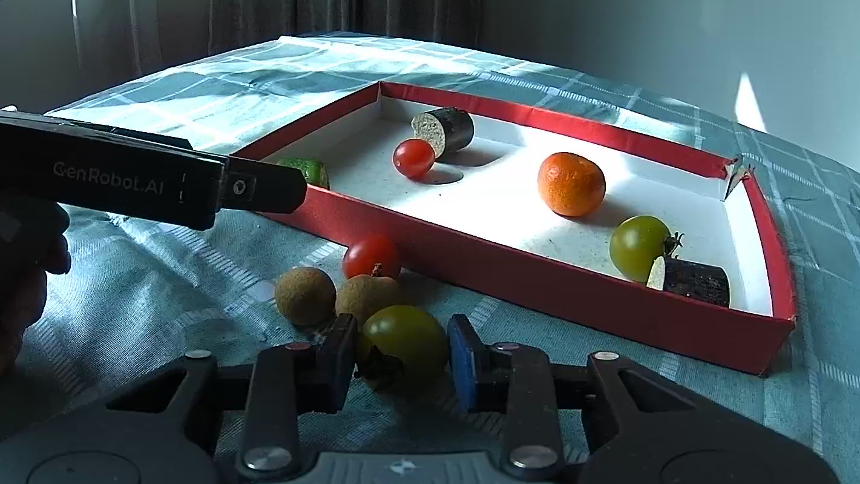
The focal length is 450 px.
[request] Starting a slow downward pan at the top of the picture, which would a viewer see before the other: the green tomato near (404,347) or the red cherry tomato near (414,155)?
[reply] the red cherry tomato
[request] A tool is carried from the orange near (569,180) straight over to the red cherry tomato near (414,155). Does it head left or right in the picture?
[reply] left
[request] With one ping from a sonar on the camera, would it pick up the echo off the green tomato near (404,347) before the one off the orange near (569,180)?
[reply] yes
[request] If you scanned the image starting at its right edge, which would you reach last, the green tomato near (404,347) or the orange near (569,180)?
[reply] the green tomato
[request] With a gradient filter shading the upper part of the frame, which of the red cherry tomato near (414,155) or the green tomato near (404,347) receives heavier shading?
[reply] the red cherry tomato
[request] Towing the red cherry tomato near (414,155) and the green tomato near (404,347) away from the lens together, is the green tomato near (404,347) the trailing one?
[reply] yes
